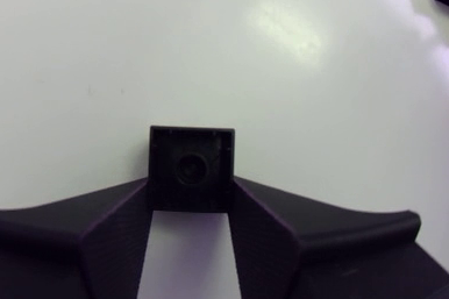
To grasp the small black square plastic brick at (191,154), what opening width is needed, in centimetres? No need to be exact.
3 centimetres
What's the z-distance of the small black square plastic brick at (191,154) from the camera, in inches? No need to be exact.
4 inches
